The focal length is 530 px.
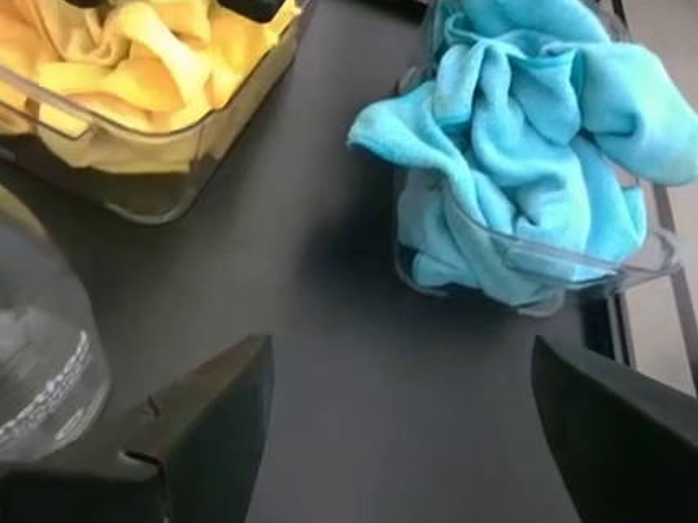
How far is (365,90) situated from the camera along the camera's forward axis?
1.515 ft

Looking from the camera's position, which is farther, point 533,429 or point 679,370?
point 679,370

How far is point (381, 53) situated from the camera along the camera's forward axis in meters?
0.492

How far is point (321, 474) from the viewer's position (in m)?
0.308

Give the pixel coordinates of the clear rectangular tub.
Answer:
(118, 141)

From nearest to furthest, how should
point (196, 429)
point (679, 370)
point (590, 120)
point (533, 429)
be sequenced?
point (196, 429) < point (590, 120) < point (533, 429) < point (679, 370)

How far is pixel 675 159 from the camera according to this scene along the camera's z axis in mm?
329

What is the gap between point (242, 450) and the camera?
86mm

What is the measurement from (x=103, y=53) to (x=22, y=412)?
0.176 meters

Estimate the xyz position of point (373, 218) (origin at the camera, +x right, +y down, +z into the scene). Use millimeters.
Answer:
(18, -33, 403)

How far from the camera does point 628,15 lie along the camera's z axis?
237.4cm

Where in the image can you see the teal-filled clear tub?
(548,272)

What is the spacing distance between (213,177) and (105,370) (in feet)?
0.506

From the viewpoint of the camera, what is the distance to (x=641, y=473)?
72 mm

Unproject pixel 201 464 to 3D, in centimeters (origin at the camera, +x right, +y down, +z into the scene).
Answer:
(-1.9, 2.6, 6.9)

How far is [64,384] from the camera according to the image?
0.190 metres

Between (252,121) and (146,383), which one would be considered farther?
(252,121)

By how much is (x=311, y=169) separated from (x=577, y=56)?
0.195 metres

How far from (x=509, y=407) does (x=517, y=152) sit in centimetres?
17.4
